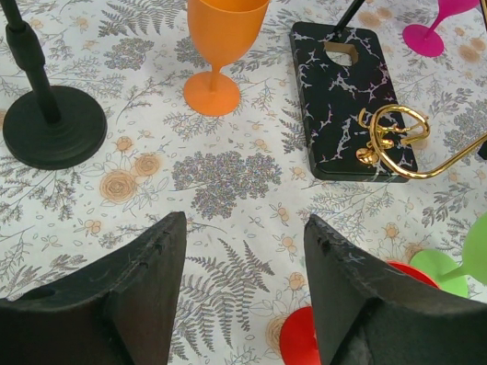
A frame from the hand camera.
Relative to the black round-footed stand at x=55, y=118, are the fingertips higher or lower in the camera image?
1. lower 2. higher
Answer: 1.
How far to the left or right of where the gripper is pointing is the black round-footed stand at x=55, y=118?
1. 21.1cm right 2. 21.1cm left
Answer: 2.
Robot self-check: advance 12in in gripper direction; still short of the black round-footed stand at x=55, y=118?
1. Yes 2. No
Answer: 2.
